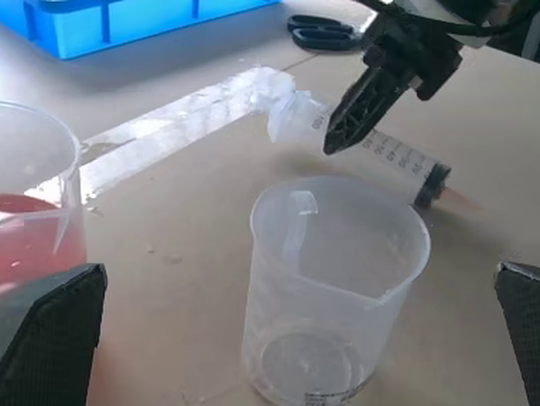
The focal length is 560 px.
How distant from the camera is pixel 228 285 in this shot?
30.1 cm

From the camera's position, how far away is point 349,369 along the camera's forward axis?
9.10 inches

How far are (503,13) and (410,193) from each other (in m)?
0.121

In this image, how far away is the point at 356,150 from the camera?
1.350 ft

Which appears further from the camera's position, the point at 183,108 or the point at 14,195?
the point at 183,108

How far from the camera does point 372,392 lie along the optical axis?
25.6 centimetres

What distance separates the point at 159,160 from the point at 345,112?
5.04 inches

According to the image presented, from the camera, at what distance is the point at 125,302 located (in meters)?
0.281

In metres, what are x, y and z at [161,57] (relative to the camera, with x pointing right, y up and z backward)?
(-0.099, 0.132, -0.521)

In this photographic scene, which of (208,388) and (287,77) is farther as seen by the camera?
(287,77)

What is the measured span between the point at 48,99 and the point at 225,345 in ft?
0.877

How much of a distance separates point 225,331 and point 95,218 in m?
0.110

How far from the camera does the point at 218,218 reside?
0.345m

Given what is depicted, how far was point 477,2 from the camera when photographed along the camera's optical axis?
1.067ft

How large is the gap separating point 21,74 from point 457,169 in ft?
1.155

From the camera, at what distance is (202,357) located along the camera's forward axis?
0.854ft

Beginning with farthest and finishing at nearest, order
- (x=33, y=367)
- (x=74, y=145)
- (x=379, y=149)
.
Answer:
(x=379, y=149) > (x=74, y=145) > (x=33, y=367)

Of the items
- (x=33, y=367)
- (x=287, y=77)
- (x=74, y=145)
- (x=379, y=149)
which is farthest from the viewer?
(x=287, y=77)

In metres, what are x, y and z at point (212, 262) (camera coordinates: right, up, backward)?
(-0.032, -0.033, -0.314)

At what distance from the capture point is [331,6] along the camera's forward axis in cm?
69.2

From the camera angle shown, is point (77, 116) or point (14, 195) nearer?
point (14, 195)

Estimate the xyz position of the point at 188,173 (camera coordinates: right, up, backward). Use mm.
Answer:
(-54, 20, -378)

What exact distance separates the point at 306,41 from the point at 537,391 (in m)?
0.520
